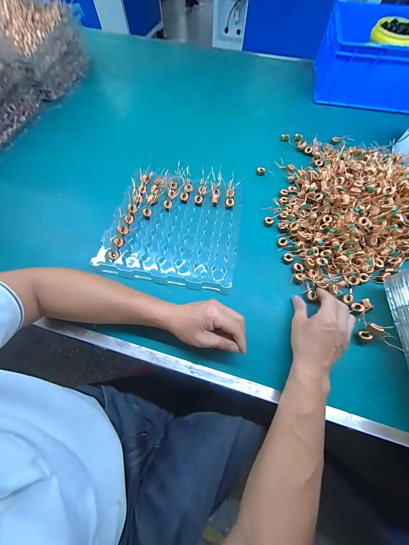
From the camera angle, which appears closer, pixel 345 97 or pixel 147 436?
pixel 147 436

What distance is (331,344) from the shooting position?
0.280 metres

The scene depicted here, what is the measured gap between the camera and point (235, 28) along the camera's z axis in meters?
1.679

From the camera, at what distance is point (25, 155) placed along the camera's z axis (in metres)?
0.563

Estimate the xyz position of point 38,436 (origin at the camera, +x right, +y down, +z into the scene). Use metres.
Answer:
(-0.191, 0.189, 0.212)

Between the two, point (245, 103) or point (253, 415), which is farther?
point (245, 103)

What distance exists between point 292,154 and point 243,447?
0.736 meters

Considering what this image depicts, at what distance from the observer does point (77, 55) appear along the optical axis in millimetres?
658

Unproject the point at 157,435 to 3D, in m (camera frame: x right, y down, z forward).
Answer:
(-0.098, 0.337, 0.380)

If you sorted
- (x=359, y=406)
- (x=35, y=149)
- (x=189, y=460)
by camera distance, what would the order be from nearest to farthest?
(x=359, y=406) → (x=189, y=460) → (x=35, y=149)

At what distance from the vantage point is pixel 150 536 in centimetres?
28.2

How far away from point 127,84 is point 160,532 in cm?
142.3

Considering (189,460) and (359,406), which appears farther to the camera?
(189,460)

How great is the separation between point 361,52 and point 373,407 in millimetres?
872

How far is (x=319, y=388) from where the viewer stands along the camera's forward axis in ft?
0.861

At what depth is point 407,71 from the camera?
0.532 m

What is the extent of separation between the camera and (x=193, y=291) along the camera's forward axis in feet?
1.235

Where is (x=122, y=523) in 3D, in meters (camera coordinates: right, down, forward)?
(-0.124, 0.377, 0.277)

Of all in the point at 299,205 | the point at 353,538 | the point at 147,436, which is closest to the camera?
the point at 147,436

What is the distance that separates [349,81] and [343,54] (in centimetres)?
8.2

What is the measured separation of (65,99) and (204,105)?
678 millimetres

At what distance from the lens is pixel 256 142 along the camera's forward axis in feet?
3.764

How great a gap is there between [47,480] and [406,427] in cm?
47.8
